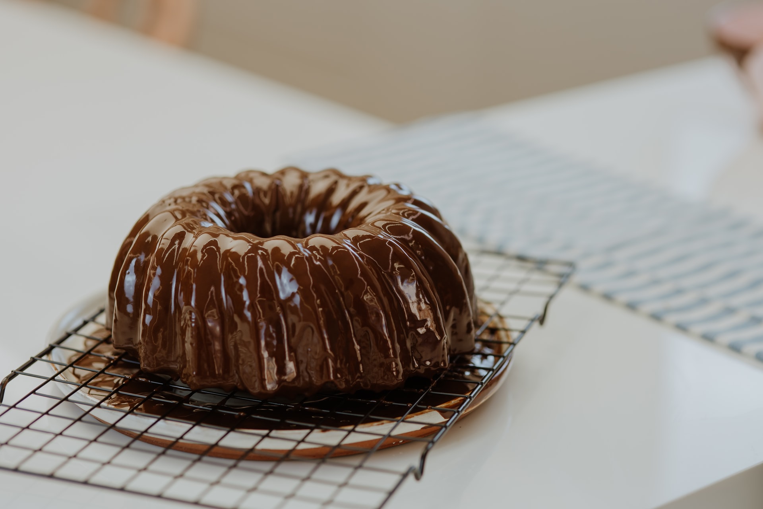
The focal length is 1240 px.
nearer to lens (point [681, 296] / the chocolate bundt cake) - the chocolate bundt cake
farther of point [54, 287] and point [439, 395] - point [54, 287]
depth of point [279, 366] - 78 centimetres
